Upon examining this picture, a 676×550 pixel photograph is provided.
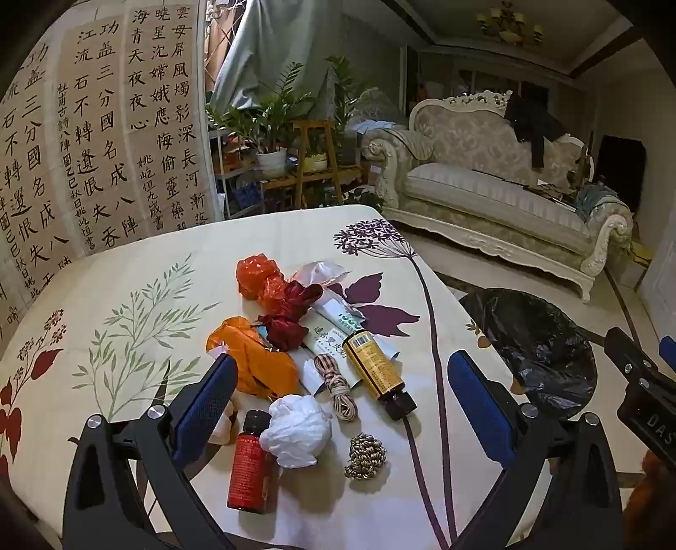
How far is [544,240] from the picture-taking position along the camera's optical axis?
1.17 meters

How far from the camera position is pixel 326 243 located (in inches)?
14.41

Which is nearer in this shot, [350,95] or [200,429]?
[200,429]

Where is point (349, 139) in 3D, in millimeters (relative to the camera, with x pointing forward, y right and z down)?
(1229, 44, -770)

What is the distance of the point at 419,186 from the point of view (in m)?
1.45

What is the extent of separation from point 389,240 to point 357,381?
239mm

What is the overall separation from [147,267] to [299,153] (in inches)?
38.92

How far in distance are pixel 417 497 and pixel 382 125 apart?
284.5 centimetres

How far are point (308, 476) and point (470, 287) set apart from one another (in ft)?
4.46

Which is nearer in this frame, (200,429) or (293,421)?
(200,429)

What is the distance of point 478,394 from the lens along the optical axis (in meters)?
0.08

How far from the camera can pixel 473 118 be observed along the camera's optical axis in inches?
61.14

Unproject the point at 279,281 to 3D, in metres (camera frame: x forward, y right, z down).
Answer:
(0.241, -0.058, -0.002)

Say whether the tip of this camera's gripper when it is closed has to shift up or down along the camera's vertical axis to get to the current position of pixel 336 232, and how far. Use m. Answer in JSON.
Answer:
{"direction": "up", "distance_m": 0.115}

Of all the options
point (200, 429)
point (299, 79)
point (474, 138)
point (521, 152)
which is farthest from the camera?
point (474, 138)

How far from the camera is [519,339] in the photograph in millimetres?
360

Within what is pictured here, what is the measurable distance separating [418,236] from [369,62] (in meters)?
3.04

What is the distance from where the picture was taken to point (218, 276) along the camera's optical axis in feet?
1.00

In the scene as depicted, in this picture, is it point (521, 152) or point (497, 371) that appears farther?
point (521, 152)

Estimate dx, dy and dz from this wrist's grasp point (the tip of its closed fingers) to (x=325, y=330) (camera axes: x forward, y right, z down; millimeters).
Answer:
(91, -13, 5)

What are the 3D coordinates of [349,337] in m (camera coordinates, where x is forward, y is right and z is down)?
(0.188, 0.006, 0.039)

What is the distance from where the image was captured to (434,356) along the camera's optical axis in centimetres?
20.8

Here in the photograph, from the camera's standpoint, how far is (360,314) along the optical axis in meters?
0.25

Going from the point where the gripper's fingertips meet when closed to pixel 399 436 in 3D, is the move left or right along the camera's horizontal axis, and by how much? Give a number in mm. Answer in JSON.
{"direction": "right", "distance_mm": 40}

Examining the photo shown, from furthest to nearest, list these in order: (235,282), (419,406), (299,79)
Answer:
(299,79)
(235,282)
(419,406)

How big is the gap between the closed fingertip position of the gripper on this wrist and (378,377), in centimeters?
5.4

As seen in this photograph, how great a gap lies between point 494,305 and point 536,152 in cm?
182.2
